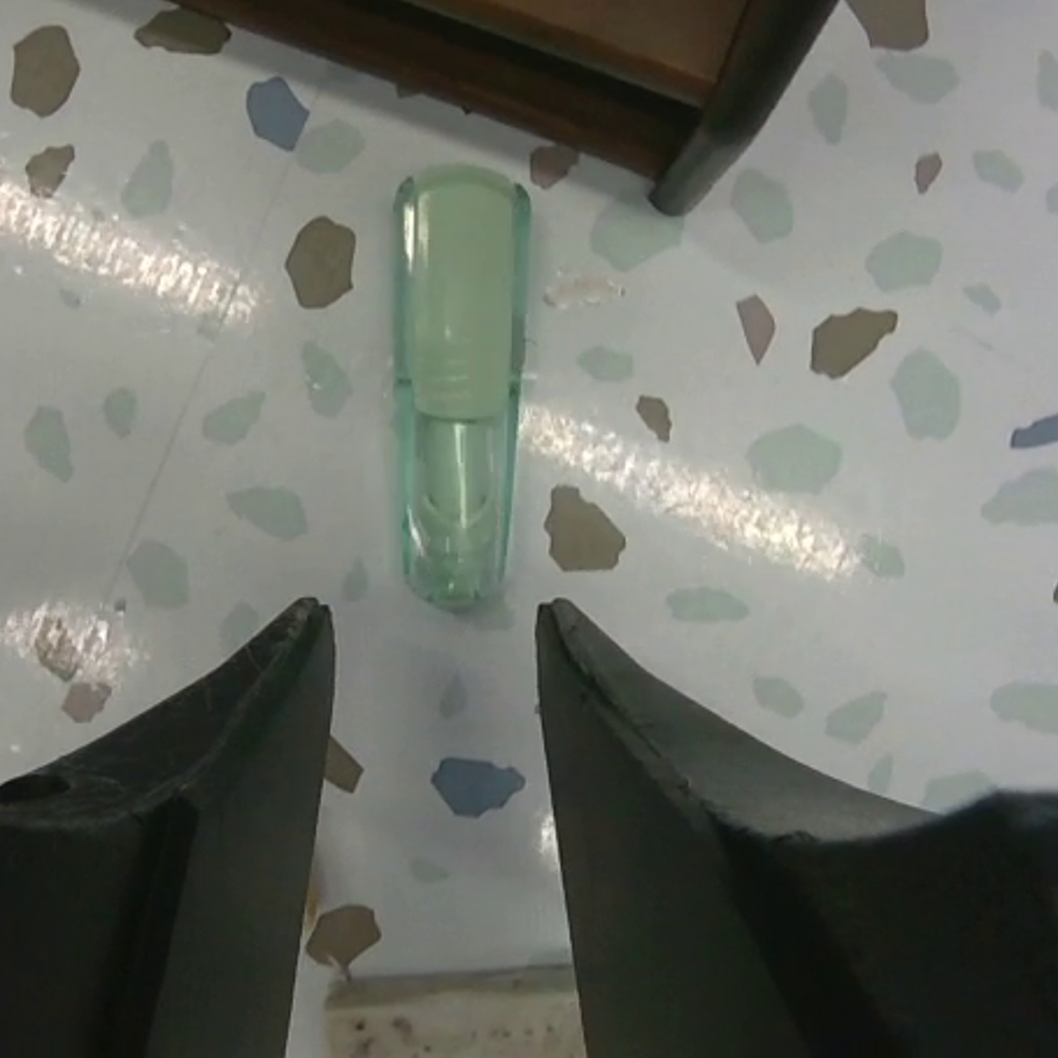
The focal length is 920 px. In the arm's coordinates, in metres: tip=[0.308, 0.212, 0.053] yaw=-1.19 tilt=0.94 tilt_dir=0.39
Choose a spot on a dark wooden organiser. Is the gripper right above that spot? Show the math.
Dark wooden organiser: at (645, 56)
Going straight down, the gripper lands at: (435, 613)
Error right in the image ≈ 0.034 m
Error up in the image ≈ 0.091 m
Image right, in the arm's axes = (cos(yaw), sin(yaw)) = (cos(-1.19), sin(-1.19)) = (0.372, -0.928)
Image up, in the arm's axes = (-sin(yaw), cos(yaw)) = (0.928, 0.372)
Move = error right × image right + error up × image up = 0.034 × (0.372, -0.928) + 0.091 × (0.928, 0.372) = (0.097, 0.002) m
Goal = tip + move = (0.308, 0.212) + (0.097, 0.002) = (0.405, 0.214) m
Distance to move = √(0.097² + 0.002²) = 0.097 m
Lined up (within 0.02 m)? 0.097 ≥ 0.02, so no
